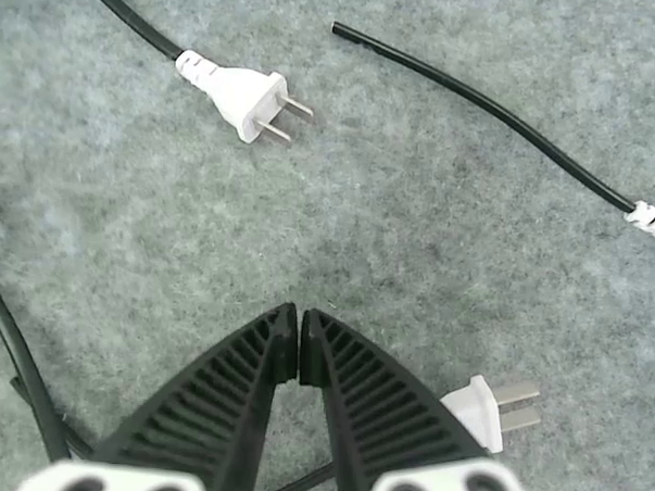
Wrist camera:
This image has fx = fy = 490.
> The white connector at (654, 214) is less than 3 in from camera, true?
no
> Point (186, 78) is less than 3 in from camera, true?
no
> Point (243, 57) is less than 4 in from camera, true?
no
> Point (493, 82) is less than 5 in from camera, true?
no
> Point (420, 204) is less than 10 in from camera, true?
yes
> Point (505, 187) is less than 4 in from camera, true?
no
